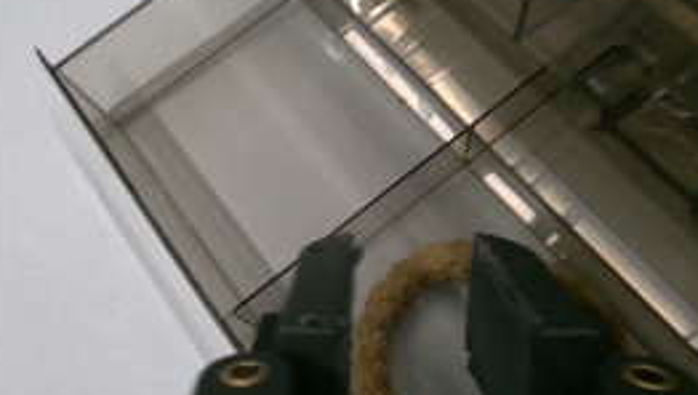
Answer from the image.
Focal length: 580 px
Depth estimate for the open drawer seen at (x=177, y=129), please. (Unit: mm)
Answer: 162 mm
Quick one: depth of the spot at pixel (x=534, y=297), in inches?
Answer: 3.0 in
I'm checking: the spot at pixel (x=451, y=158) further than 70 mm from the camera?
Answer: Yes
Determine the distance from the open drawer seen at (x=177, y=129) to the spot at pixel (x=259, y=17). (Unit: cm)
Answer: 4.2 cm
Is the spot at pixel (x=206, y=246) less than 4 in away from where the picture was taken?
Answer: No
